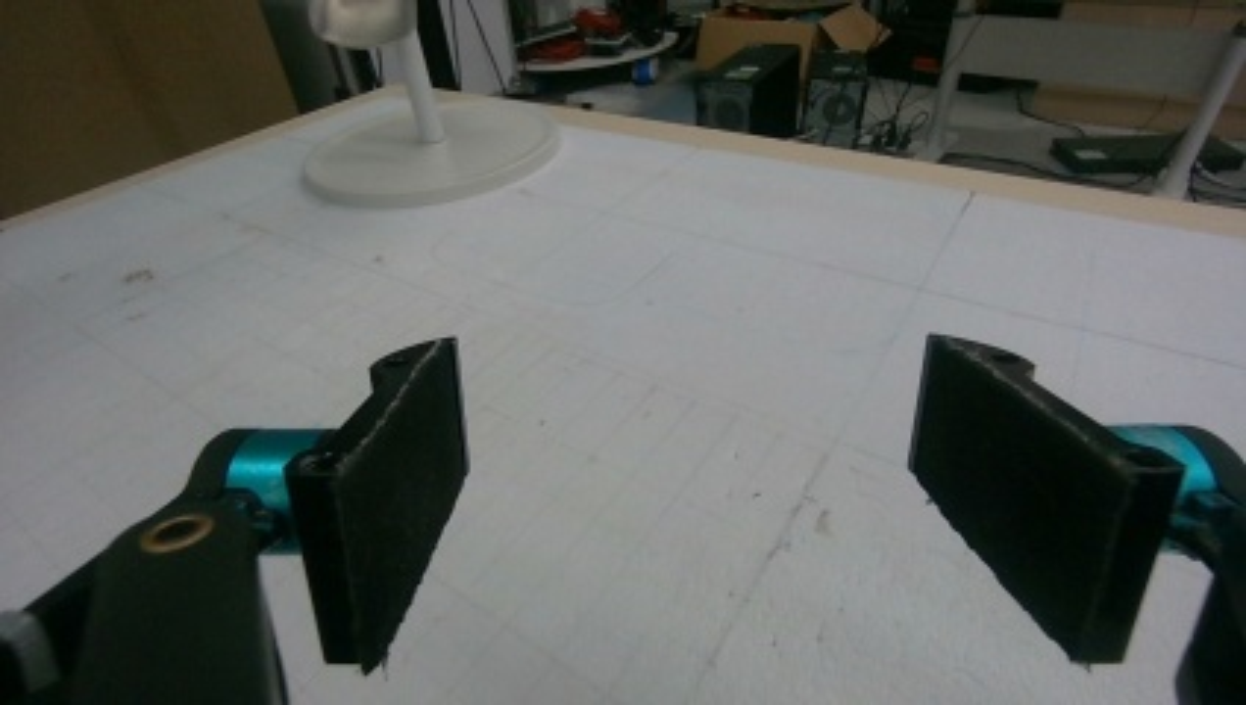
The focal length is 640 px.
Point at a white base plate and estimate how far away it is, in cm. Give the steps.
Location: (374, 168)
Edge pixels: (306, 178), (555, 134)
Apparent span = √((555 - 306)² + (178 - 134)²) = 253 px
Real span ≈ 19.6 cm
Distance = focal length · real span / apparent span = 640 · 19.6 / 253 = 49.6 cm
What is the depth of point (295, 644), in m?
0.201
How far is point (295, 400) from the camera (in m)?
0.295
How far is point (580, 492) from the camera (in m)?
0.241
